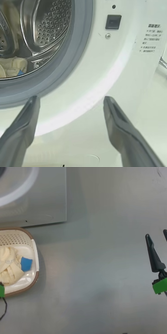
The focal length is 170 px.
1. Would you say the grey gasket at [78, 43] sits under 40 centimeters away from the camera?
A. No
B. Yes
B
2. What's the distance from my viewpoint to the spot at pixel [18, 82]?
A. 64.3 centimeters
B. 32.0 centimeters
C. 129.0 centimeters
B
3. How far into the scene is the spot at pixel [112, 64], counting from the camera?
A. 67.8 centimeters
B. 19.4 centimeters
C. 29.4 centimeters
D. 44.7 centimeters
C
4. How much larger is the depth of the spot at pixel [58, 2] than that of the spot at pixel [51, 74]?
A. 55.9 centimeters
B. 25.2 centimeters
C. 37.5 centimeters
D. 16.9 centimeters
B
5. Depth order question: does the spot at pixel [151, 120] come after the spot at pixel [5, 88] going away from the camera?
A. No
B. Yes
B
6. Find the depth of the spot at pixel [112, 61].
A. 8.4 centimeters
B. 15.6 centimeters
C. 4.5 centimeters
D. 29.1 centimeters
D
